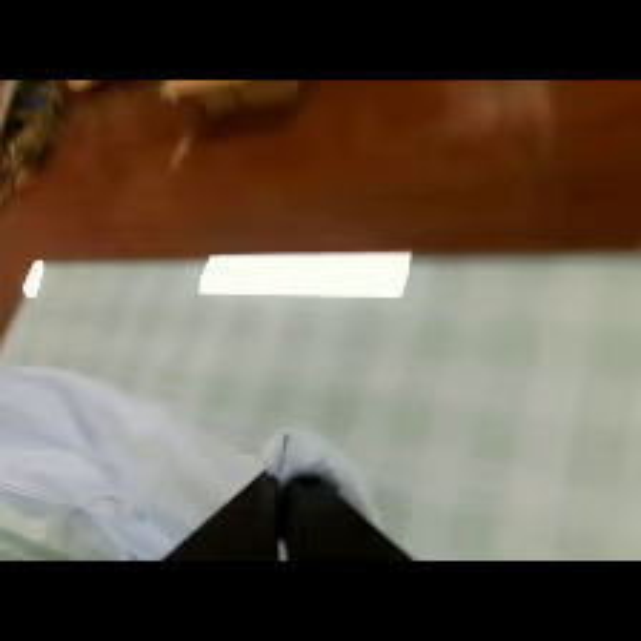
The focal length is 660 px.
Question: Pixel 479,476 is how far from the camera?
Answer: 53.4 cm

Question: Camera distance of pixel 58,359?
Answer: 89.7 cm

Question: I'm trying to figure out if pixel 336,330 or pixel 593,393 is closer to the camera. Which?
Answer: pixel 593,393

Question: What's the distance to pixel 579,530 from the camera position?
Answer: 47.9 cm

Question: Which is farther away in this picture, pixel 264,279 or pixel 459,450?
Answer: pixel 264,279

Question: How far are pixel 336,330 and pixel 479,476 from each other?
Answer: 22.0 cm

